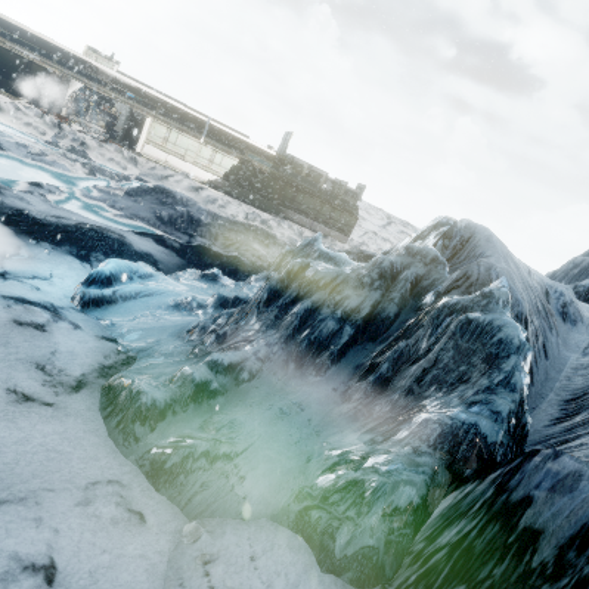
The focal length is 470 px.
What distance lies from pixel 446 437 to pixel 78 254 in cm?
1124

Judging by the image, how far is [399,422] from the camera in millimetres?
5954

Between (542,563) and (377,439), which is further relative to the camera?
(377,439)

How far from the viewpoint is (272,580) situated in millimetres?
4923

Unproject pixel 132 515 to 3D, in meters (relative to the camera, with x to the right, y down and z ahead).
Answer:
(-1.94, 2.67, 5.59)

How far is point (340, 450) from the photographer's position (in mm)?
6040

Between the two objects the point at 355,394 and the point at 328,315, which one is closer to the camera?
the point at 355,394

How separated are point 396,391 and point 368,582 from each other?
2.43 metres

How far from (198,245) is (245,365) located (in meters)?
10.8

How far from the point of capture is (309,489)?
18.6 ft

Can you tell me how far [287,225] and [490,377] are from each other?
32123 mm

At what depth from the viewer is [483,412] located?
5.52 m

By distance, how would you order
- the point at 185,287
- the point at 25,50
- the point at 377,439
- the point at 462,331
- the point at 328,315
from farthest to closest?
the point at 25,50
the point at 185,287
the point at 328,315
the point at 462,331
the point at 377,439

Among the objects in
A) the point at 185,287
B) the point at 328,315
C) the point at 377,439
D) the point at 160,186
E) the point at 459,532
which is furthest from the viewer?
the point at 160,186

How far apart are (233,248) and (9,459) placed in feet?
56.5

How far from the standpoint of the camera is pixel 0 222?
13.4 m

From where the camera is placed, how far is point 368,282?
825 centimetres

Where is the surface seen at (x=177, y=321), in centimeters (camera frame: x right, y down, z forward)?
(-246, 59, 1010)

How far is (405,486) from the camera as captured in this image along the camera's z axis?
5.11m

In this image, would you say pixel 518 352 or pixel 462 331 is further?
pixel 462 331

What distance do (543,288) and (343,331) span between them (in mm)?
5679

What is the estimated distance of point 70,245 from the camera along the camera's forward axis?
13.3 metres

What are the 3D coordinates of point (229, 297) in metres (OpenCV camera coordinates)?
(-1.43, 0.09, 10.57)
